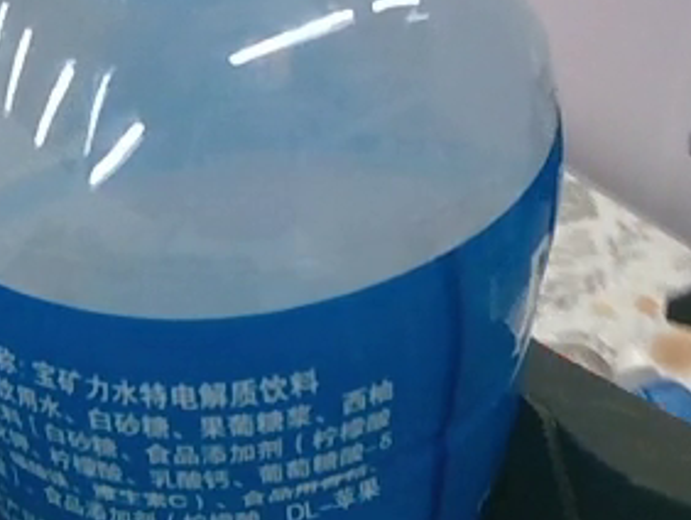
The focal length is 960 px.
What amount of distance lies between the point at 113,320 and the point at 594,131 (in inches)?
38.83

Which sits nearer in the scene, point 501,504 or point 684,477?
point 684,477

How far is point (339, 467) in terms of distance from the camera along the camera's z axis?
2.93 inches

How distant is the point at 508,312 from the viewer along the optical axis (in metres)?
0.08

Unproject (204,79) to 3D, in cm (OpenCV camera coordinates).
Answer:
(-0.9, -1.2, 6.3)

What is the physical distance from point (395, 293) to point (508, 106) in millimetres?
17

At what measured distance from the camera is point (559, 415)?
0.295 feet

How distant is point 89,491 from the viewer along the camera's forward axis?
0.07 meters

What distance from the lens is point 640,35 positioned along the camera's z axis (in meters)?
0.90

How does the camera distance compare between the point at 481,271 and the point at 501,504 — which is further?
the point at 501,504

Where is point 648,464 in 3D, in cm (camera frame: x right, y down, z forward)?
(2.3, 1.5, 7.7)

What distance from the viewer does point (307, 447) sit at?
0.07 metres

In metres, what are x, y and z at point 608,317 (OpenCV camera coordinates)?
(0.222, 0.047, 0.850)

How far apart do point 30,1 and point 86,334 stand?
0.95 inches

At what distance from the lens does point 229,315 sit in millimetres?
63

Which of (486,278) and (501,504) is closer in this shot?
(486,278)

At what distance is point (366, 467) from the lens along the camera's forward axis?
0.249 feet

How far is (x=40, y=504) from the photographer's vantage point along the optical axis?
0.08 meters

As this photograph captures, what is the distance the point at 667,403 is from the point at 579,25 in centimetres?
41.4

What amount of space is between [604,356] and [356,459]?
2.547 ft
